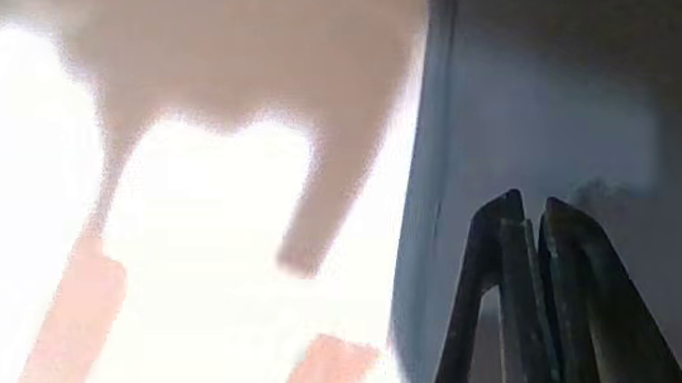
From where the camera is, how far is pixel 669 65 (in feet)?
0.569

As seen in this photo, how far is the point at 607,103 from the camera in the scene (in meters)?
0.176

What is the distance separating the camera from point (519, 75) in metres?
0.178

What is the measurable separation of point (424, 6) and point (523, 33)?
0.076ft

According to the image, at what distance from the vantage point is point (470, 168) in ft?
0.599

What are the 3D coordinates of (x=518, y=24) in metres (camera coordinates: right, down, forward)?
(0.039, -0.036, 0.177)

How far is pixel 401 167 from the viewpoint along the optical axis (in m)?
0.188

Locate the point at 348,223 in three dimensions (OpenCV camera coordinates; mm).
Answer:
(2, 8, 192)

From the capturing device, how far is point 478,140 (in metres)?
0.181

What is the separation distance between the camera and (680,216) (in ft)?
0.577

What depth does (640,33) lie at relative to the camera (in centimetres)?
17.4

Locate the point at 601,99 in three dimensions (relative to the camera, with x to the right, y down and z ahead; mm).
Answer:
(58, -21, 176)

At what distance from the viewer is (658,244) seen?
17.6 cm
